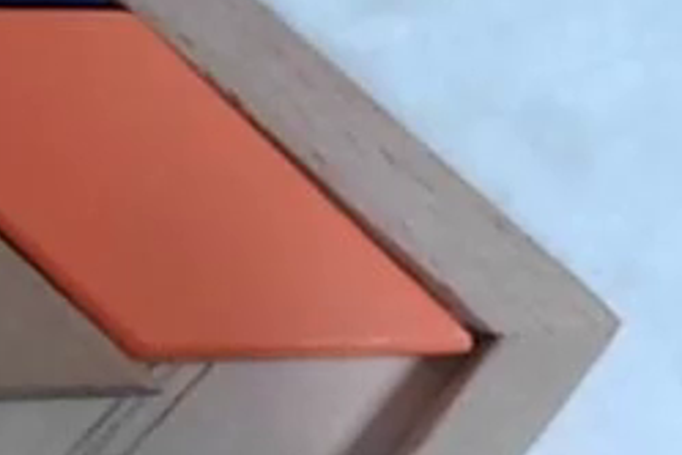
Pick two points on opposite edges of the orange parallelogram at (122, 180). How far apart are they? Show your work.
Physical span ~ 2.4 cm
Edge pixels: (39, 268), (211, 87)
Span in pixels = sqrt((211 - 39)**2 + (268 - 87)**2) = 250 px
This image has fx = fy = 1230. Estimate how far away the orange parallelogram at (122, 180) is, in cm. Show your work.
Distance = focal length * physical span / span in pixels = 1230 * 2.4 / 250 = 11.8 cm
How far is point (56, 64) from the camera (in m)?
0.117
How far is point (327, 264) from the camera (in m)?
0.120
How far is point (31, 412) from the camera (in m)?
0.120
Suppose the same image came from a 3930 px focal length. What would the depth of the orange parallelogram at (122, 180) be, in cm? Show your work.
Distance = focal length * physical span / span in pixels = 3930 * 2.4 / 250 = 37.7 cm
